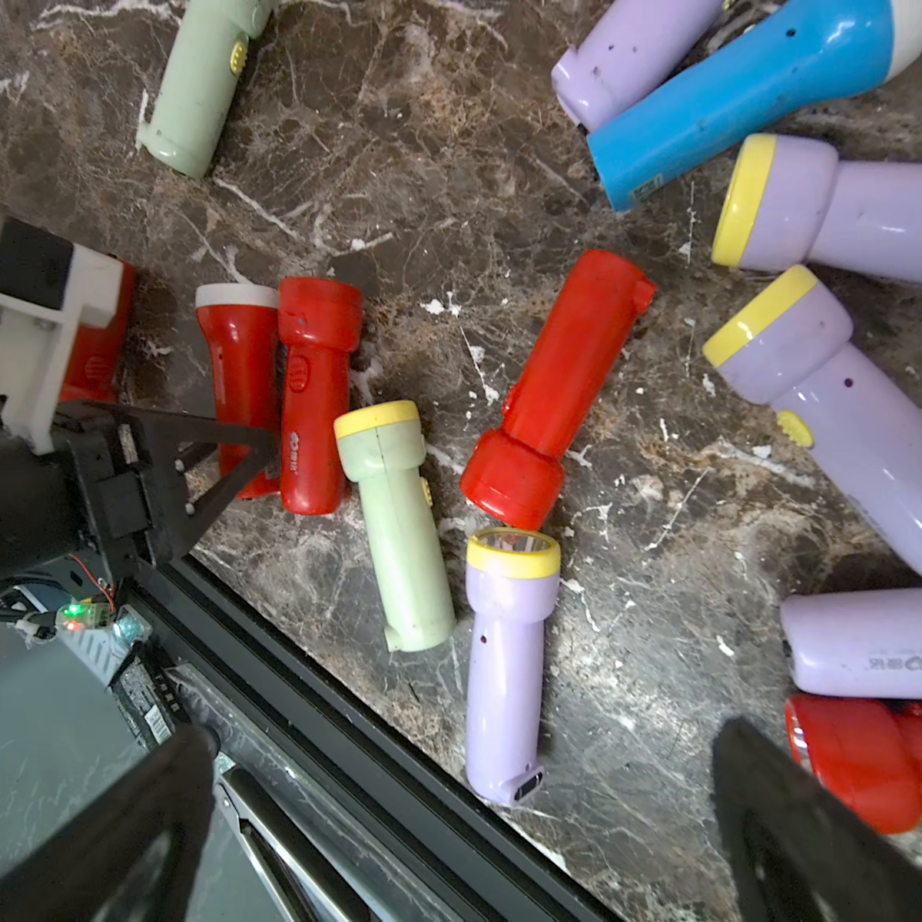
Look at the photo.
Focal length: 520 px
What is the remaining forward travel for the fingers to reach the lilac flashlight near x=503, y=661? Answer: 0.114 m
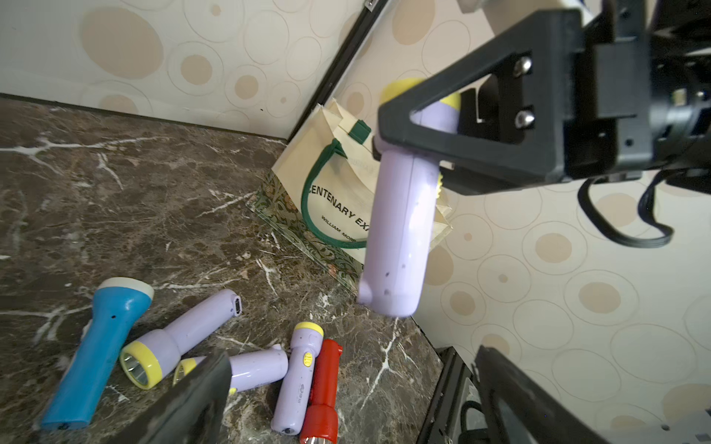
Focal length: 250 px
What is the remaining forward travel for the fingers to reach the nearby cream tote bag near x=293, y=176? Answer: 0.368 m
